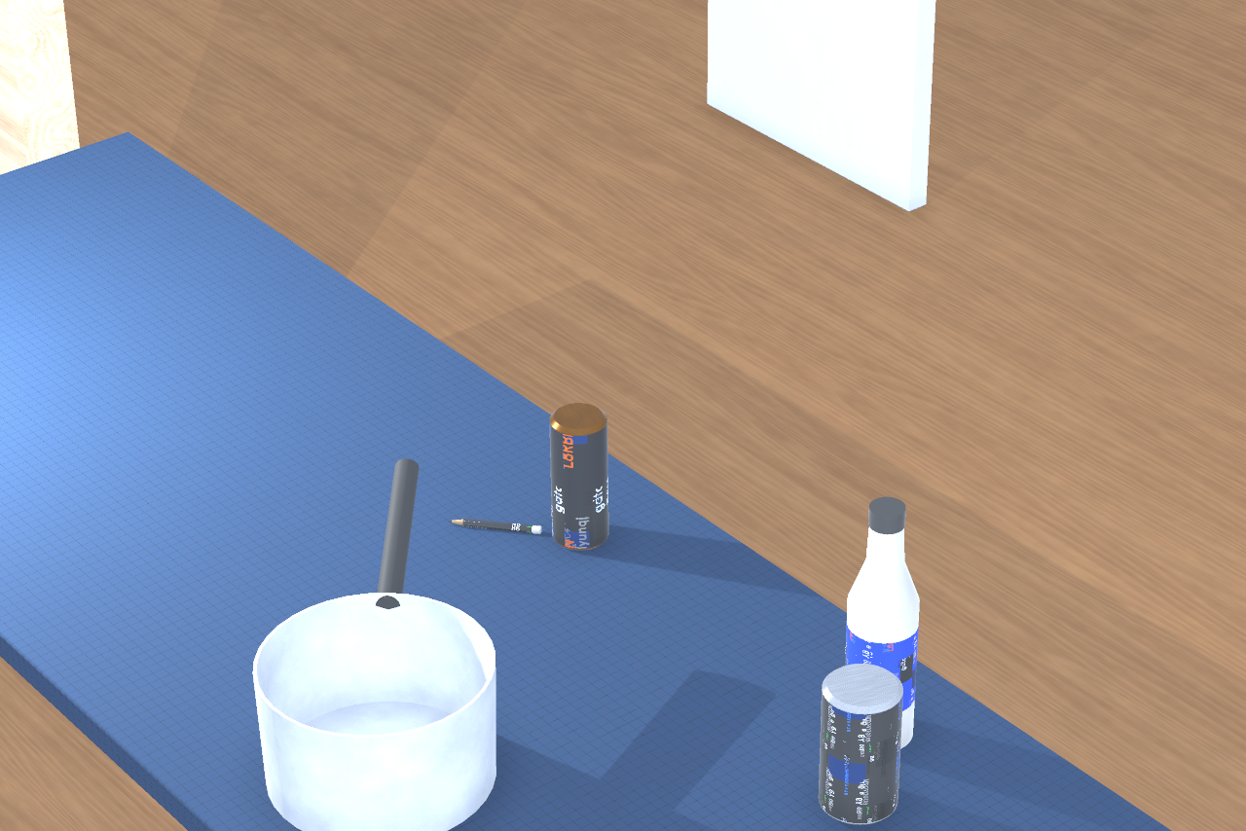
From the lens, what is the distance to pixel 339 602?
268.2 centimetres

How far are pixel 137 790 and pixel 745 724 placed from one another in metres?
1.422

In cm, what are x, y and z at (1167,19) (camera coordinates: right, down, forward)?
(100.2, -72.8, 581.9)

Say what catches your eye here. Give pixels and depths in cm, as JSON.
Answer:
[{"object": "pot", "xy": [379, 690], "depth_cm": 273.7}]

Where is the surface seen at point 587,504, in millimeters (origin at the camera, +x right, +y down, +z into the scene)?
(-33, 82, 2913)

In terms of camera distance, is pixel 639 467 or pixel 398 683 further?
pixel 639 467

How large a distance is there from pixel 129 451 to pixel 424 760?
2.239 feet

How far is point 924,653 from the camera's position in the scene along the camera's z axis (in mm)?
4164

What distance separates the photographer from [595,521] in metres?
2.926

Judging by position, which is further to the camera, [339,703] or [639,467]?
[639,467]

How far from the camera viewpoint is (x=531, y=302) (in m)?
4.958

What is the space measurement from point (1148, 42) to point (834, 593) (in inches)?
72.68

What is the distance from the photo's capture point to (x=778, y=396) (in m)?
4.713

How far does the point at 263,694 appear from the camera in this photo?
8.431ft

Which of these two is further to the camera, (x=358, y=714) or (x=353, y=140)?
(x=353, y=140)

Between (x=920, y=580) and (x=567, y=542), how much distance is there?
1446 millimetres

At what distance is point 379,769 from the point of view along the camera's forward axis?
2.539 m

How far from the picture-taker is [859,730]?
254.5 centimetres
